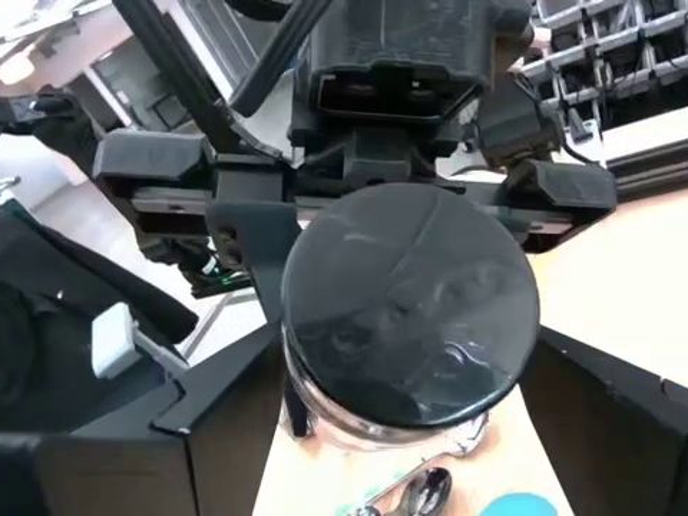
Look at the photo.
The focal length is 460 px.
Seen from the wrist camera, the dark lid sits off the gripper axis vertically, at 1.9 centimeters up.
